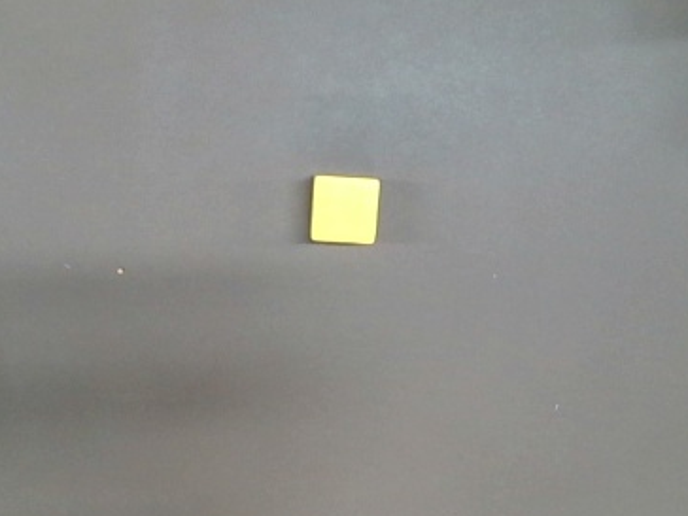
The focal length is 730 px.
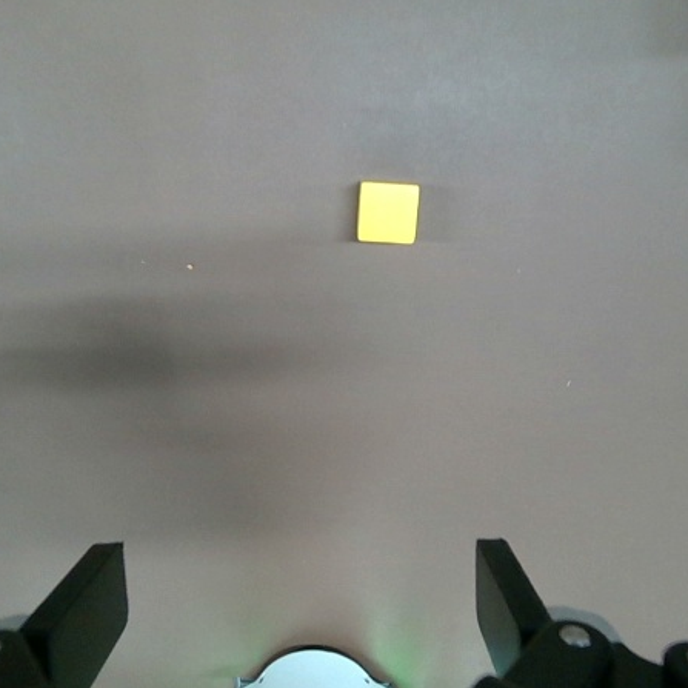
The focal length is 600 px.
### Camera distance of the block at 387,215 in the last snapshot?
508 mm.

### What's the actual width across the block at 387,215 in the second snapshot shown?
54 mm.

